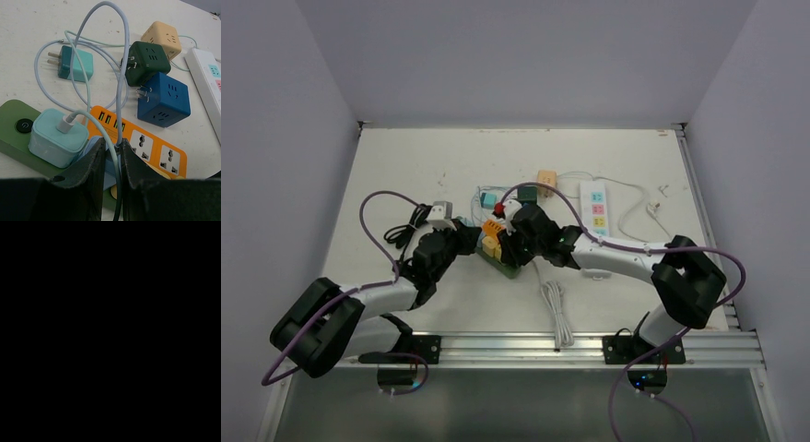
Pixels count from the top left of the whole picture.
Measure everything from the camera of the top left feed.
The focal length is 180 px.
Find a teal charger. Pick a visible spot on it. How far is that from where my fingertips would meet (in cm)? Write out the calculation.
Where the fingertips would meet: pixel (113, 141), depth ≈ 14.8 cm
Teal charger: pixel (58, 138), depth ≈ 14.6 cm
Ahead = object depth - fingertip depth = 14.6 - 14.8 = -0.2 cm
Right of the fingertips ≈ -4.5 cm
Down from the fingertips ≈ -0.3 cm
Distance = √(ahead² + right² + down²) = √((-0.2)² + (-4.5)² + (-0.3)²) = 4.5 cm
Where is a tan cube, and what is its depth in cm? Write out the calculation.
Position in the image: (162, 37)
Edges: (148, 28), (181, 50)
Apparent span = √((181 - 148)² + (50 - 28)²) = 40 px
Physical span ≈ 7.5 cm
Distance from the camera = focal length × physical span / apparent span = 180 × 7.5 / 40 = 33.8 cm
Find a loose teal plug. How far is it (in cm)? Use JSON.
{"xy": [75, 64], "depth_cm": 24.2}
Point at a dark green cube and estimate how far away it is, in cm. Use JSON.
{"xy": [148, 62], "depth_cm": 27.3}
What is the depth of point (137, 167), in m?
0.087
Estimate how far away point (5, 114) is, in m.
0.174
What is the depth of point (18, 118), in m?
0.178
